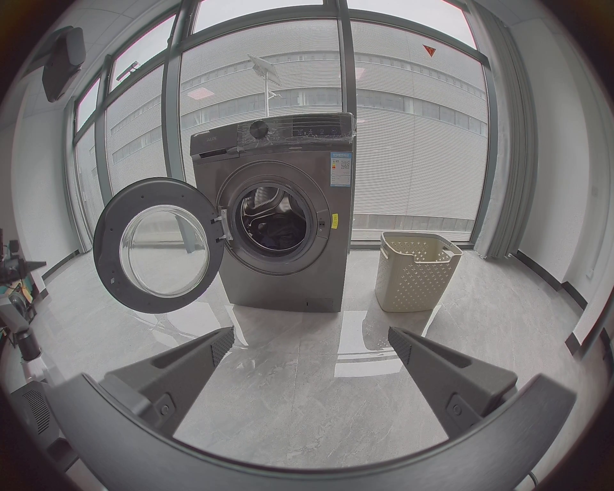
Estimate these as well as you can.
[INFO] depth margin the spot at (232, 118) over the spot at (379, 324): 13.1 in
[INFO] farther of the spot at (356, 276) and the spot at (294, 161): the spot at (356, 276)
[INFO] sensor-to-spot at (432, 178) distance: 44.3 in
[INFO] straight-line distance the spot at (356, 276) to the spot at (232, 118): 59.5 in
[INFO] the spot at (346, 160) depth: 19.2 in
